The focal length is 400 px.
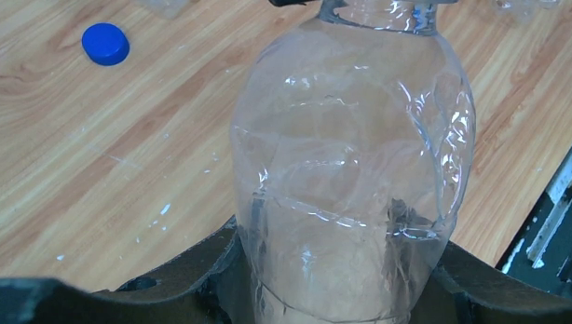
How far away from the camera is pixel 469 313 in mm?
63

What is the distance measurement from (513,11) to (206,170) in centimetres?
30.6

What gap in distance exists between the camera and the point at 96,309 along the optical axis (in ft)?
0.145

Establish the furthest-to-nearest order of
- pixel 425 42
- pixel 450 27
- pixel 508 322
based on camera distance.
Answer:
1. pixel 450 27
2. pixel 425 42
3. pixel 508 322

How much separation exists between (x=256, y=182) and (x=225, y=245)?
0.88 inches

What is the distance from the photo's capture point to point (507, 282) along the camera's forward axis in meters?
0.075

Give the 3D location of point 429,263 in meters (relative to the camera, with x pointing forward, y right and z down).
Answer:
(0.089, 0.033, 0.023)

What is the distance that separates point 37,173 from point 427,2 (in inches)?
11.57

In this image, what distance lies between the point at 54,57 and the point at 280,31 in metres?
0.171

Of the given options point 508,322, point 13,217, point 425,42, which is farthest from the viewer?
point 13,217

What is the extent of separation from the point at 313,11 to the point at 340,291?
0.307 metres

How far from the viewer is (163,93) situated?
0.315 m

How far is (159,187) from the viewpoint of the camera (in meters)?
0.295

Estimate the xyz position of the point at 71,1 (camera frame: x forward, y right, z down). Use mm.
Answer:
(332, -166, -125)

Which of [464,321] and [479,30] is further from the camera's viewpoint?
[479,30]

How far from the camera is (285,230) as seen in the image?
0.083 meters

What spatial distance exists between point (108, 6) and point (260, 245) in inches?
12.27

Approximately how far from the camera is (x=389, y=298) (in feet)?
0.271

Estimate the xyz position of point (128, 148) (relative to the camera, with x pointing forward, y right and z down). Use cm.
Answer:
(30.2, -11.1, -1.0)

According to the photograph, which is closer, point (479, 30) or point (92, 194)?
point (92, 194)

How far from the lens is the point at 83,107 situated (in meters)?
0.308

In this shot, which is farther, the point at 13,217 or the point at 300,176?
the point at 13,217

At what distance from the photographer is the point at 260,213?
0.087 m
